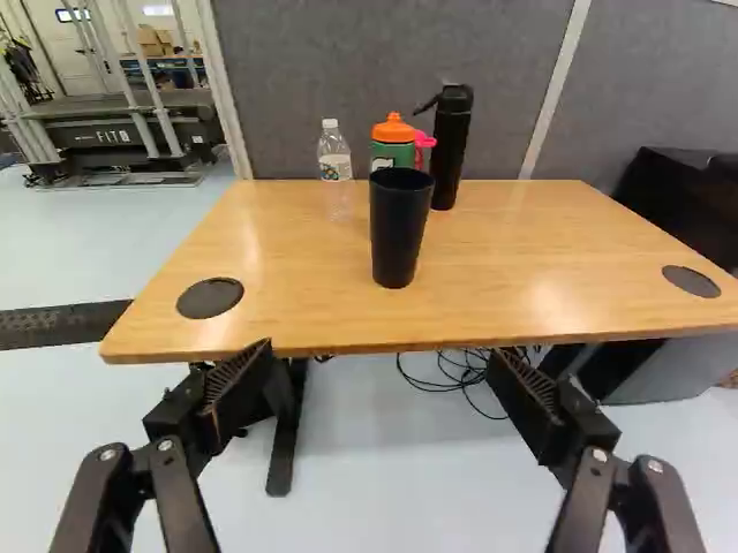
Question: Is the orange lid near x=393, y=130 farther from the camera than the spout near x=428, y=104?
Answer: No.

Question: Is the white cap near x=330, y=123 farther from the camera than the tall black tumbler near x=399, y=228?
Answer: Yes.

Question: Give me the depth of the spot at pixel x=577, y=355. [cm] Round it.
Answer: Roughly 78cm.

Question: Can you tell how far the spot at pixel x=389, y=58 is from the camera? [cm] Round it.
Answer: Roughly 67cm.

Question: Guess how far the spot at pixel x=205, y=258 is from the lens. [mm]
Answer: Roughly 501mm.

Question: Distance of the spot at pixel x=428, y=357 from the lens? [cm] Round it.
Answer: Roughly 119cm.

